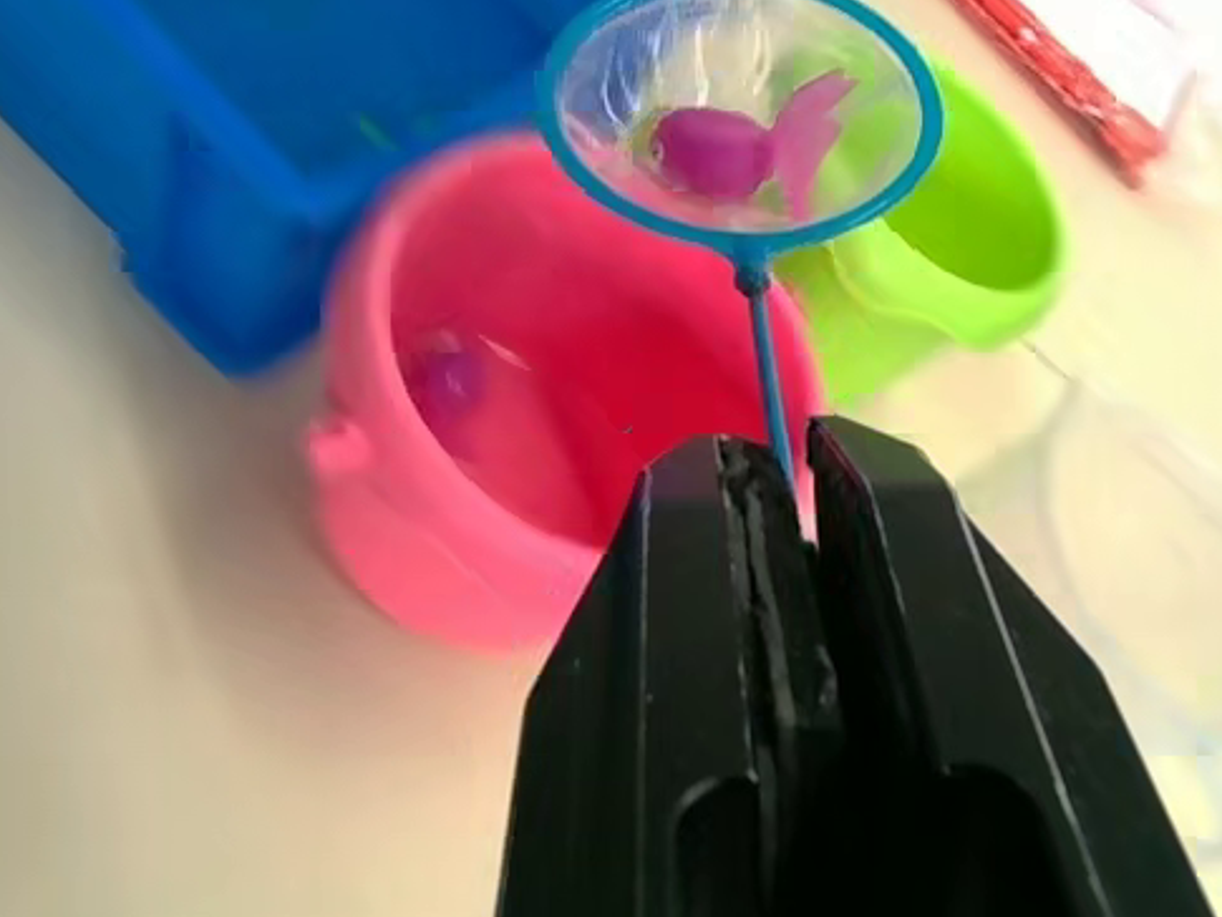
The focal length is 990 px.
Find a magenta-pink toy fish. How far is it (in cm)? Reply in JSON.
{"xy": [721, 154], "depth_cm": 17.9}
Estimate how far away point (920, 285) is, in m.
0.285
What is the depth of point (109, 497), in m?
0.226
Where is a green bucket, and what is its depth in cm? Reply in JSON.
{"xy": [923, 290], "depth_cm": 28.6}
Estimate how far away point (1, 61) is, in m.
0.241
